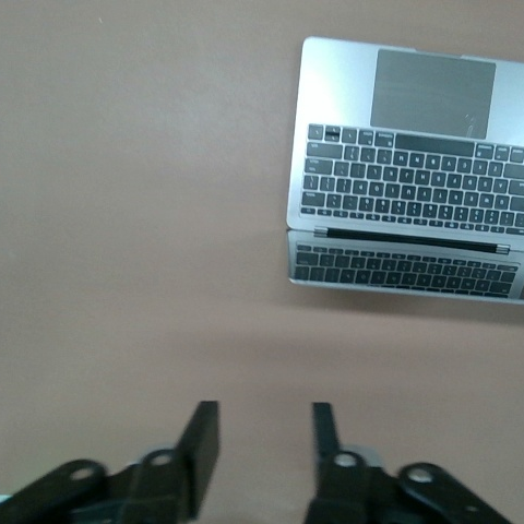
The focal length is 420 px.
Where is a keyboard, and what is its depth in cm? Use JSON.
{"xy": [372, 175], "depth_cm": 48.3}
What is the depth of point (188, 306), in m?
0.501
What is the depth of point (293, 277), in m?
0.299
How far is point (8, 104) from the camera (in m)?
0.461
